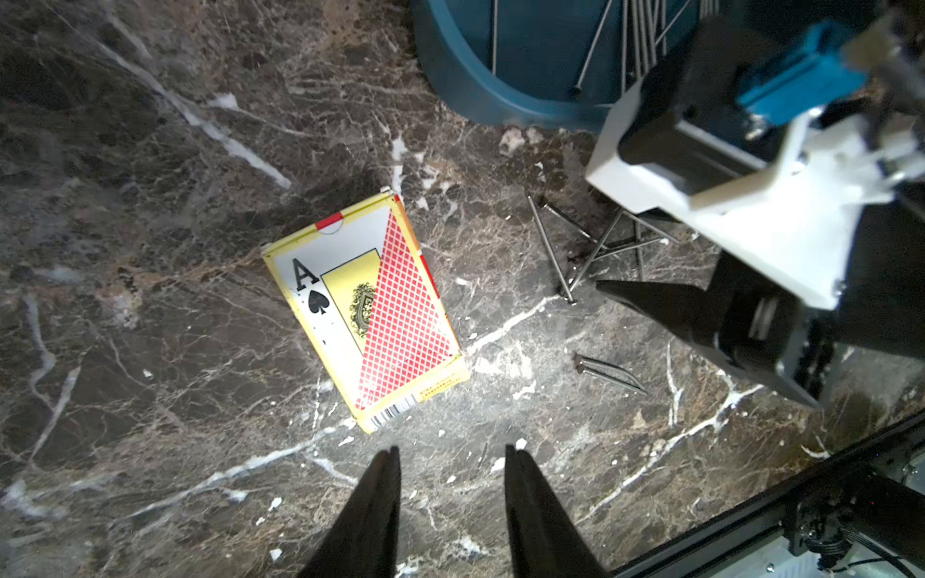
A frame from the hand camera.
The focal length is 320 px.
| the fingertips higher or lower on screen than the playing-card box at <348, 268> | Lower. |
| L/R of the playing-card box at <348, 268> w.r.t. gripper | Left. |
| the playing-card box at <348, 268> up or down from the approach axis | Up. |
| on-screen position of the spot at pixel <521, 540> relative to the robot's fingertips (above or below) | Below. |
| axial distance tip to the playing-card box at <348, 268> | 3.1 inches. |
